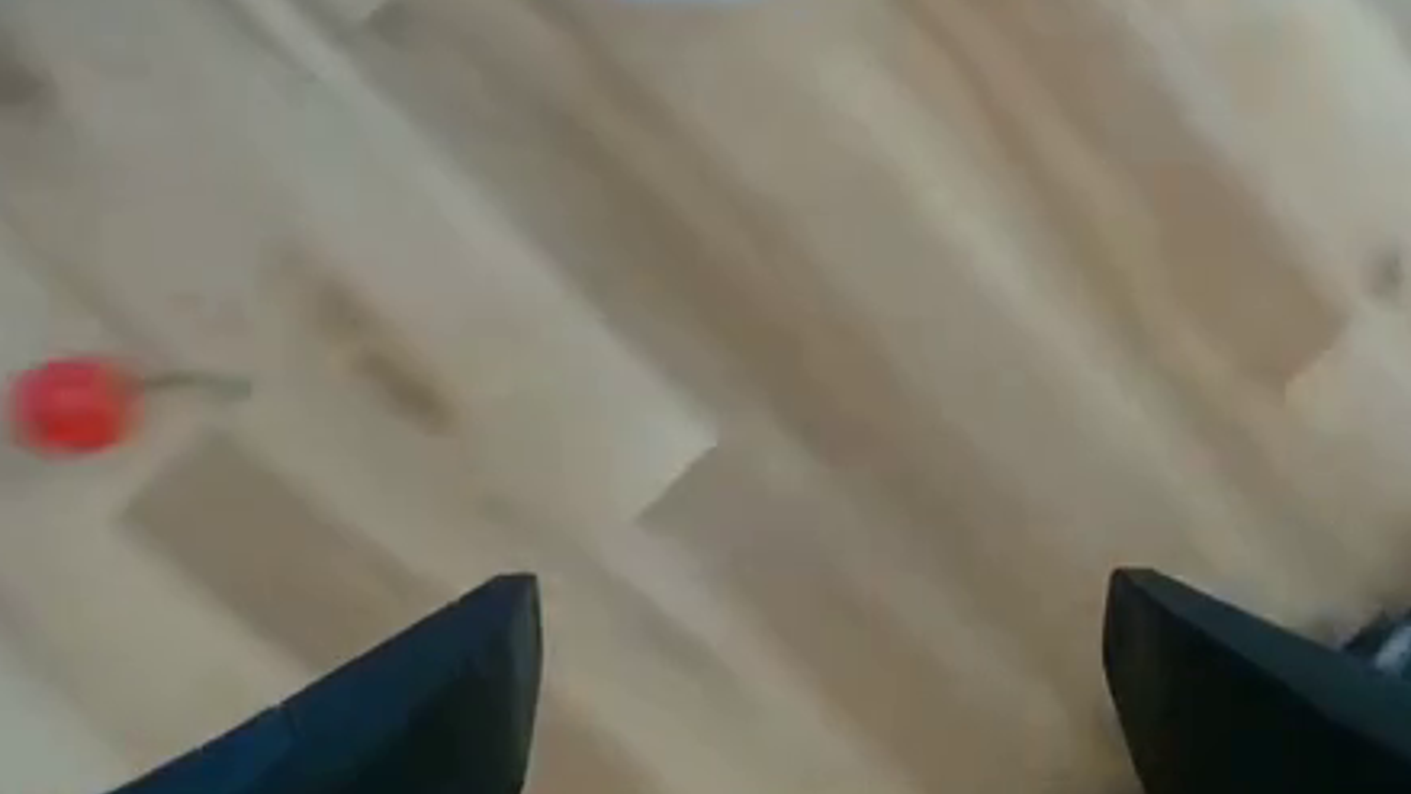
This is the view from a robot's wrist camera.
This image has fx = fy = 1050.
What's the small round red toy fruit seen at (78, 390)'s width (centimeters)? 3.3
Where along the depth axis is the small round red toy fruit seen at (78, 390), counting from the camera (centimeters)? 27.6
